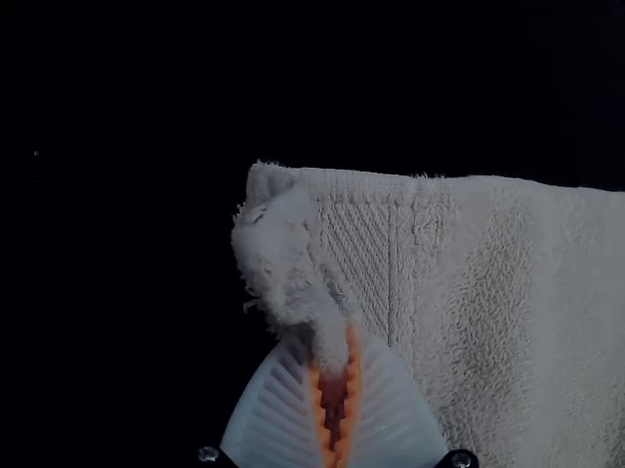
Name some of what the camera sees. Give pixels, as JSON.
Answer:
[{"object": "towel", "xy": [508, 293]}]

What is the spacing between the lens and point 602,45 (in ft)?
0.931
